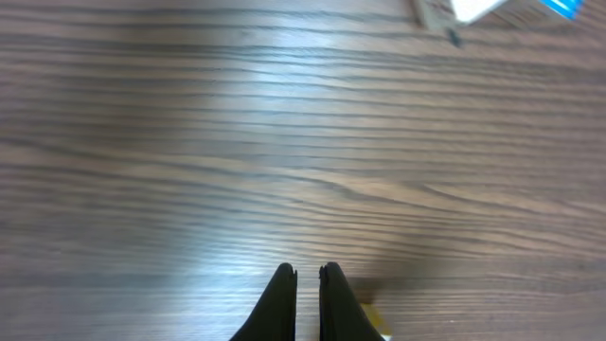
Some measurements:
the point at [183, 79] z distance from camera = 5.9 in.
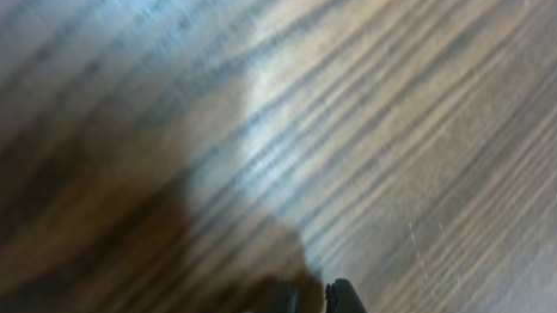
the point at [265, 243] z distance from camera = 3.9 in.
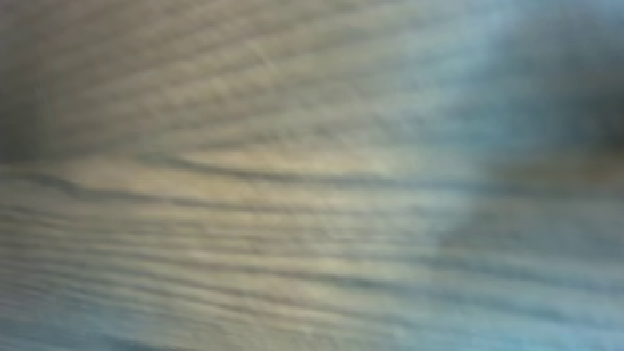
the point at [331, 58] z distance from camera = 5.6 in.
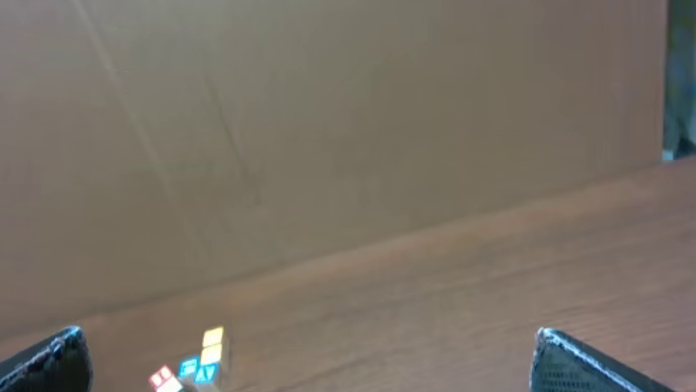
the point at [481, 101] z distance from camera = 28.3 in.
